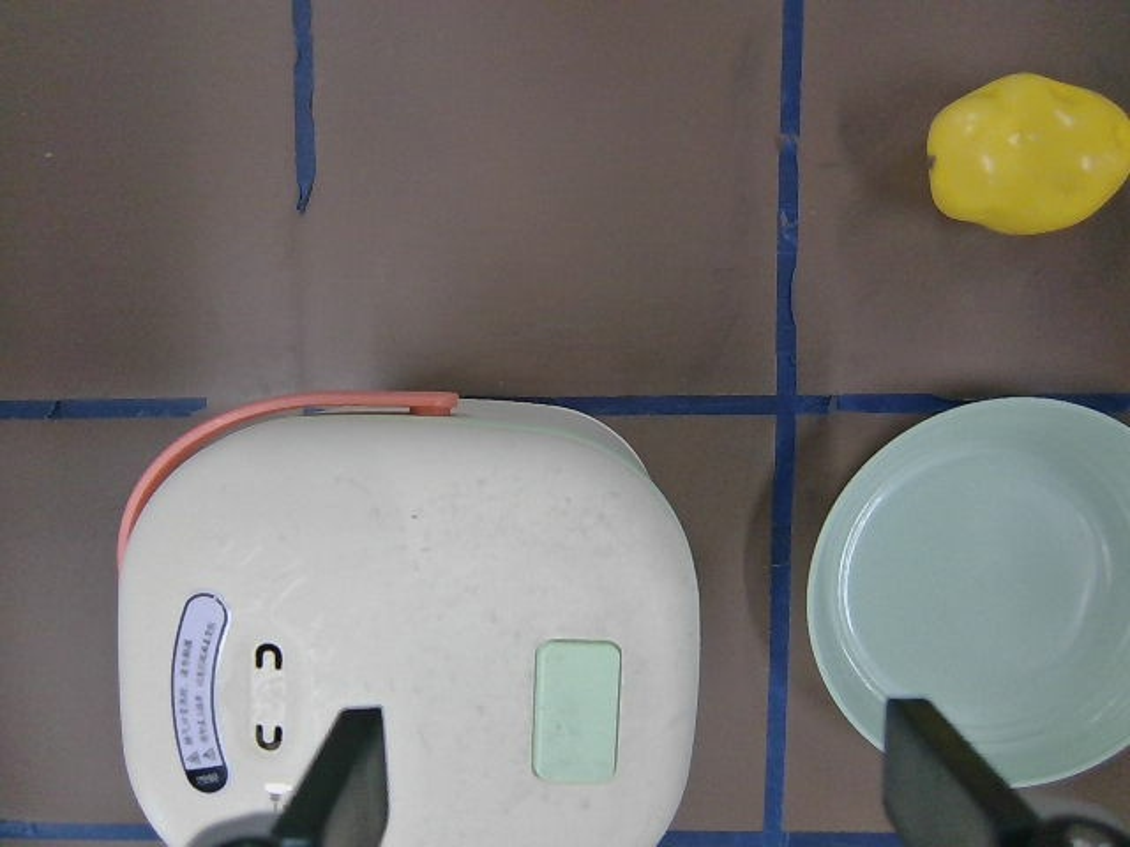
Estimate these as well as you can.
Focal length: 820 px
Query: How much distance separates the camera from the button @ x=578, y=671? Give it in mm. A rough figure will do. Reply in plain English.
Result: 247 mm, roughly.
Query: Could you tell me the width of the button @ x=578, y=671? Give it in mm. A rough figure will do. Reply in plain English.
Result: Maybe 25 mm.
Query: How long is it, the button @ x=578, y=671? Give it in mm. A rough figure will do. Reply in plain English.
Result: close to 45 mm
